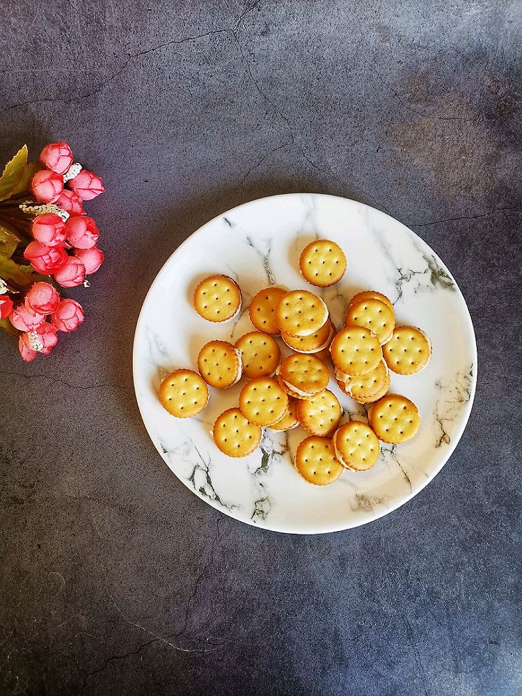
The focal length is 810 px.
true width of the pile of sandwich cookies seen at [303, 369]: 0.188 metres
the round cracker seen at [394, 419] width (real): 0.039 metres
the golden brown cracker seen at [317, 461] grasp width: 0.038 metres
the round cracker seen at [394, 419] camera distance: 0.608 metres
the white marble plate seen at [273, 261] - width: 0.258 metres
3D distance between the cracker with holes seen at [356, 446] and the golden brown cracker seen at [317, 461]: 0.031 metres
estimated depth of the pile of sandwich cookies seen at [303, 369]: 0.599 metres
